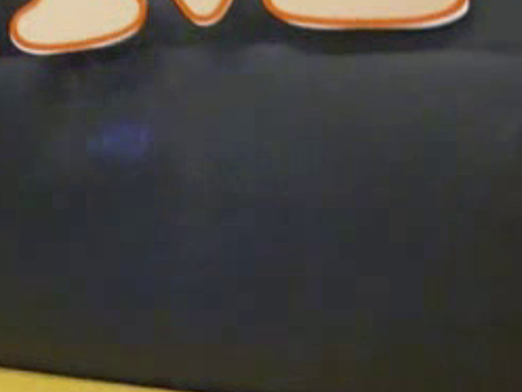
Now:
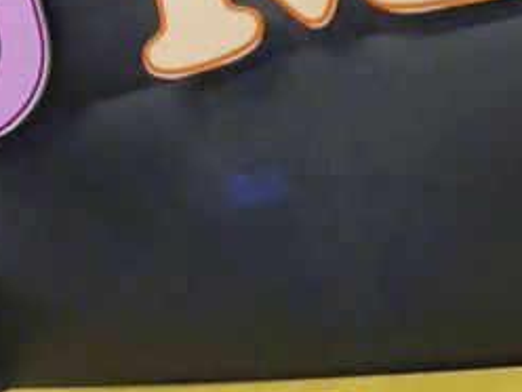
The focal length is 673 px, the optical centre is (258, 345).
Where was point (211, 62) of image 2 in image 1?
[82, 42]
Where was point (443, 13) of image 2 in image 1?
[343, 34]
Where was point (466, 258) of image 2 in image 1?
[304, 292]
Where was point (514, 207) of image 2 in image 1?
[366, 249]
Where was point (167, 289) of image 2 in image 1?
out of view
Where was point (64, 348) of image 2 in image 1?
out of view
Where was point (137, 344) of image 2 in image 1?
out of view
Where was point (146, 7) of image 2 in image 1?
out of view
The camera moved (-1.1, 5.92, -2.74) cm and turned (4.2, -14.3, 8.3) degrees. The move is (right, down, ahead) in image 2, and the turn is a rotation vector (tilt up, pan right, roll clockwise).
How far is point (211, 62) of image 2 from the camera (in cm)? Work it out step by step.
Same point in image 1: (82, 42)
Lens distortion: too large to triangulate
Depth ≈ 55.6 cm
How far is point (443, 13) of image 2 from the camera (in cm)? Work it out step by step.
Same point in image 1: (343, 34)
Lens distortion: too large to triangulate
Depth ≈ 46.6 cm
